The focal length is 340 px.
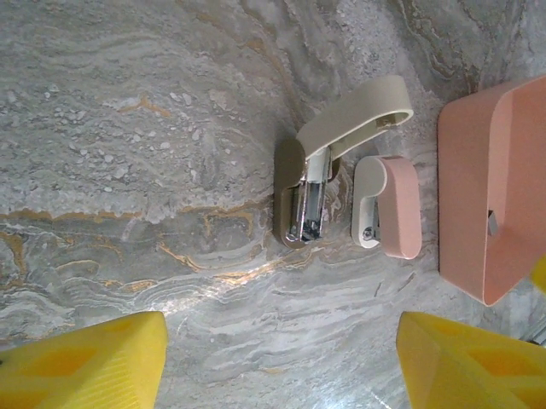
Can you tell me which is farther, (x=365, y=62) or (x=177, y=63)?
(x=365, y=62)

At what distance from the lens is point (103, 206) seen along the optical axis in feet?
0.478

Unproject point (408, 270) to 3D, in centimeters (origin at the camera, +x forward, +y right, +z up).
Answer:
(28.5, 11.2, -5.6)

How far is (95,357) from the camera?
0.065 metres

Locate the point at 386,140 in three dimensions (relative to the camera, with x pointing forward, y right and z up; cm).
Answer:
(23.5, 7.7, 4.6)

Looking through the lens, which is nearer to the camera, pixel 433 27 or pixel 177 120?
pixel 177 120

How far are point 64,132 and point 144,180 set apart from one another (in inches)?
1.43

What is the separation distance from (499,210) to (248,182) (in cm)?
30.2

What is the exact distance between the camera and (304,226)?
7.33 inches

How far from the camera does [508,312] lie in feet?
1.420

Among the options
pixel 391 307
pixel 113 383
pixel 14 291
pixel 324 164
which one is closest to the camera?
pixel 113 383

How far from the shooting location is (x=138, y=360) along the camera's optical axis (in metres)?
0.077

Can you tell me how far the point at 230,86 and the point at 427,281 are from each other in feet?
0.823

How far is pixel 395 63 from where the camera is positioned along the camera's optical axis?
0.223 m

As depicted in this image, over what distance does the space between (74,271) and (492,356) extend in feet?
0.503

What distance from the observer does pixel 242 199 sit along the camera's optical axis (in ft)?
0.599

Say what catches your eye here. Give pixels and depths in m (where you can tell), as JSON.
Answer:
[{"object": "stapler", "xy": [400, 207], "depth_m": 0.201}, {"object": "salmon tray", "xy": [490, 169]}]

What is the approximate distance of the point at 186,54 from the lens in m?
0.150
